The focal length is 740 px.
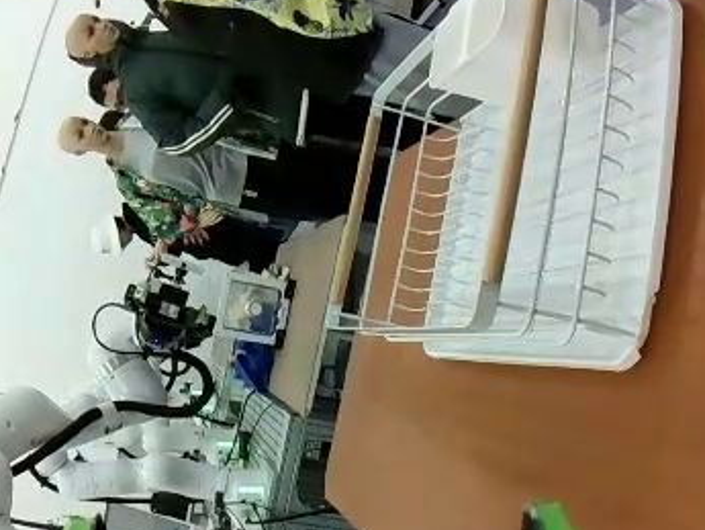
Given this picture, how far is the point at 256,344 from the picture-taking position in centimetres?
276.7

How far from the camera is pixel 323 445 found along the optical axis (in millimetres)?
2229

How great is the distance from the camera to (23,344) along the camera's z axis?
466.2cm

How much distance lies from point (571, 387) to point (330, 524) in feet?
5.83

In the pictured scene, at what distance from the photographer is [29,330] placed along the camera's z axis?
15.374ft

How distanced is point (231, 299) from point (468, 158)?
1.90 meters

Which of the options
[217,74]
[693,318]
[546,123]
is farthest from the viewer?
[217,74]

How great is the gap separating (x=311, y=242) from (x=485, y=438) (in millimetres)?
1951

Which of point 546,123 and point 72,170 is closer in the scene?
point 546,123

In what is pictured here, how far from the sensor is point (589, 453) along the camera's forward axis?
554 millimetres

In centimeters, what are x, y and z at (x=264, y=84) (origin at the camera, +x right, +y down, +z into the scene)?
(-29.7, -62.3, 249.2)

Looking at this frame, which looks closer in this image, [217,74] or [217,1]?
[217,1]

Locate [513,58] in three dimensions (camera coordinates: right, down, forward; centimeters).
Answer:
(13.3, -17.2, 58.8)

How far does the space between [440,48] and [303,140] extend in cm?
195.4

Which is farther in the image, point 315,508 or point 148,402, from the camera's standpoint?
point 315,508

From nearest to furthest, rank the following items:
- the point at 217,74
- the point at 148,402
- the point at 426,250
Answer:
the point at 426,250
the point at 148,402
the point at 217,74

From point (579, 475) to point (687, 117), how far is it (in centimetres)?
29.5

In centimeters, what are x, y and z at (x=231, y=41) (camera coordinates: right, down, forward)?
(-38.7, -73.4, 233.0)

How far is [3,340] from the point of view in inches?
181.78

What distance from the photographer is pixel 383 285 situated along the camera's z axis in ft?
3.79

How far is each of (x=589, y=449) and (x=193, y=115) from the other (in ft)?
7.32

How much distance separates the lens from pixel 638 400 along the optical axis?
1.684 feet

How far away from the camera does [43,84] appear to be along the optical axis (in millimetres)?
4794
